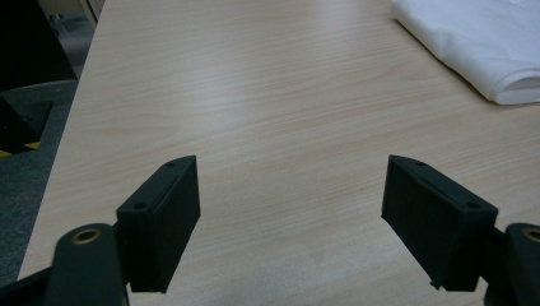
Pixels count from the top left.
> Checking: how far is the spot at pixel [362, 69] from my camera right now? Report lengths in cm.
In this image, the depth of the spot at pixel [362, 69] is roughly 25.6 centimeters.
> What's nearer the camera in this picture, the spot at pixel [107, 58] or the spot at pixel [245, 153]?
In this photo, of the spot at pixel [107, 58] and the spot at pixel [245, 153], the one closer to the camera is the spot at pixel [245, 153].
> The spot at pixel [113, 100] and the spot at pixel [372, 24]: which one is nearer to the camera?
Of the spot at pixel [113, 100] and the spot at pixel [372, 24], the one in front from the camera's view is the spot at pixel [113, 100].
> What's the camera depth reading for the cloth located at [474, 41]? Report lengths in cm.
The range from the camera to the cloth located at [474, 41] is 24.7 centimeters.
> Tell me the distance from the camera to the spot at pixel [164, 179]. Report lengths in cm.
The spot at pixel [164, 179] appears at a camera distance of 8.1 centimeters.
